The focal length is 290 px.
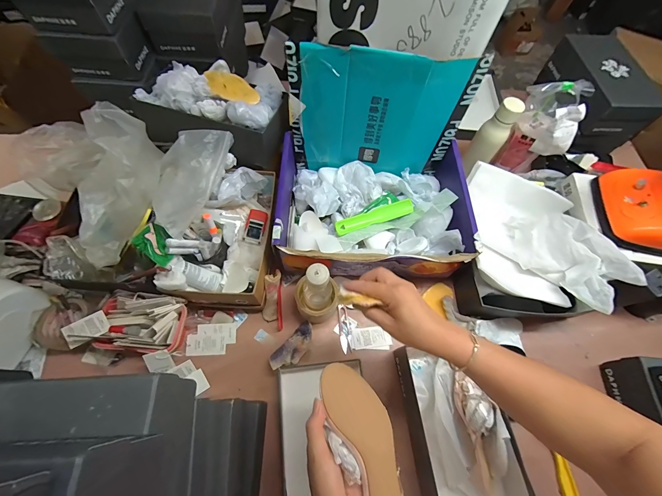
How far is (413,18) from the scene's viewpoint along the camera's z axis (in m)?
0.45

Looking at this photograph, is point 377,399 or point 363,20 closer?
point 377,399

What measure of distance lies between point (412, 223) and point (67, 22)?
0.80 metres

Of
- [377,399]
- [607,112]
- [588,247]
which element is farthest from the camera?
[607,112]

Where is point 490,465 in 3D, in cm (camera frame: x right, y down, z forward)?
(27.8, 38.0, 50.4)

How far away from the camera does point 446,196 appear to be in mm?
652

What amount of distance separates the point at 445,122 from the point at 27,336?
3.047ft

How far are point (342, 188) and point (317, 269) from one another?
283mm

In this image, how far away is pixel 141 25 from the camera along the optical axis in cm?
64.3

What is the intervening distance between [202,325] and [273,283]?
176mm

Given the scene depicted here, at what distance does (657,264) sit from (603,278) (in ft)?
0.46

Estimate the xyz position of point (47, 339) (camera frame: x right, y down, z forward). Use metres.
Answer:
(-0.571, 0.185, 0.582)

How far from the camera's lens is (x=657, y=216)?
0.57 metres

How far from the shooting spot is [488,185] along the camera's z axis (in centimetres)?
68.1

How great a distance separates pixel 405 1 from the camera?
42.8cm

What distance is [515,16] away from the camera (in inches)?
75.56

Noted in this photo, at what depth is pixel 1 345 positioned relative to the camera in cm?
50.9

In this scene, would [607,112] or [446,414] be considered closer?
[446,414]

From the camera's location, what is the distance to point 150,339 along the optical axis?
0.53 metres

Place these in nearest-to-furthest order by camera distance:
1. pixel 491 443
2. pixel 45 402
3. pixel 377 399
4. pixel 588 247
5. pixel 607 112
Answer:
pixel 45 402, pixel 377 399, pixel 491 443, pixel 588 247, pixel 607 112

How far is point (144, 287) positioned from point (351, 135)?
0.52 meters

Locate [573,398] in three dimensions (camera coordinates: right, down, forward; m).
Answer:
(0.255, 0.159, 0.304)

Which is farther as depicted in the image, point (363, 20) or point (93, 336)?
point (93, 336)
